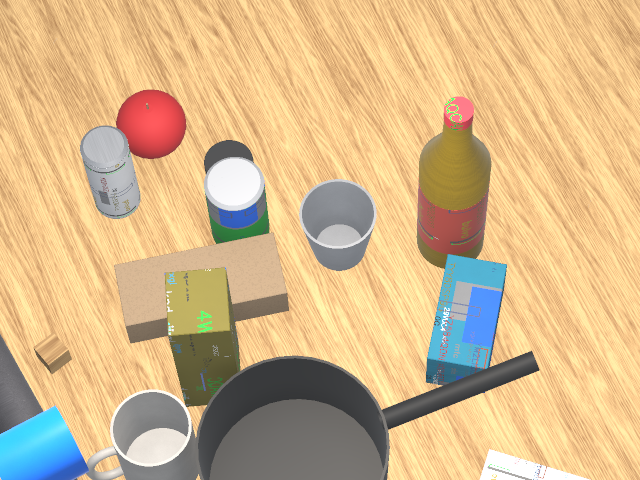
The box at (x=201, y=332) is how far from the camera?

2.04 metres

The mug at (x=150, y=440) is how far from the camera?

2.20 metres

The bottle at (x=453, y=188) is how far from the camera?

2.11 metres

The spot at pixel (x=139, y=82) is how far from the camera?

2.40 metres

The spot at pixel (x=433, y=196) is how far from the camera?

2.14 metres

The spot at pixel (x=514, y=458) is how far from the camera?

2.16 metres

